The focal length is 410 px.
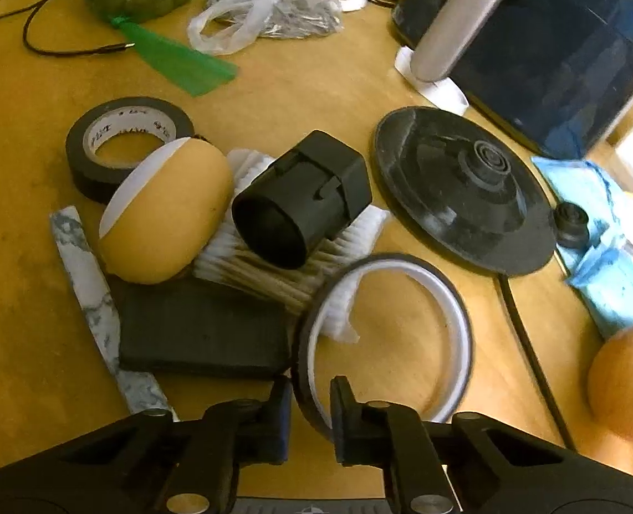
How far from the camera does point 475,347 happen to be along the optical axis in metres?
0.21

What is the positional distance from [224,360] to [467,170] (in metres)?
0.19

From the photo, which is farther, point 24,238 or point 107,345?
point 24,238

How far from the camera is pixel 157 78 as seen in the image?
26.1 centimetres

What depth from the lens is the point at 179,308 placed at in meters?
0.16

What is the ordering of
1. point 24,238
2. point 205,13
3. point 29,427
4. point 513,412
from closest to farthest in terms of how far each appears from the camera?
1. point 29,427
2. point 24,238
3. point 513,412
4. point 205,13

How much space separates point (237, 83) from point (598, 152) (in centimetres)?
45.7

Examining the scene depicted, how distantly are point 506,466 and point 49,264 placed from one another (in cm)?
19.8

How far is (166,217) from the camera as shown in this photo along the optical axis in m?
0.15

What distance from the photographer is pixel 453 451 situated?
0.08 meters

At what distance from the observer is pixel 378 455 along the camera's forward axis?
0.09 m

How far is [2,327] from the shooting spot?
0.482 ft

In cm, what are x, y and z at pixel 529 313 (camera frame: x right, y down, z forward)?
(13.5, 3.4, 23.8)

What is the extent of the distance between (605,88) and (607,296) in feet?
0.60

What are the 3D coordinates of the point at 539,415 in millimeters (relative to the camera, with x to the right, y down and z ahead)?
(129, 89, 201)

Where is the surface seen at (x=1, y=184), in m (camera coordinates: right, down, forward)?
(-0.177, -0.045, 0.184)

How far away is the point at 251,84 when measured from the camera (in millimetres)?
283

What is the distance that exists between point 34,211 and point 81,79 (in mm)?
122

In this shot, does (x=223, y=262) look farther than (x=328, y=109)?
No

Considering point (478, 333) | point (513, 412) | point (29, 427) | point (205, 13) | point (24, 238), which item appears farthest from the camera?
point (205, 13)

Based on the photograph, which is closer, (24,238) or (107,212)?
(107,212)

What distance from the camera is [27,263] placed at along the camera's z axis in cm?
16.7

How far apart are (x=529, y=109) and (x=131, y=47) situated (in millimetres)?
337
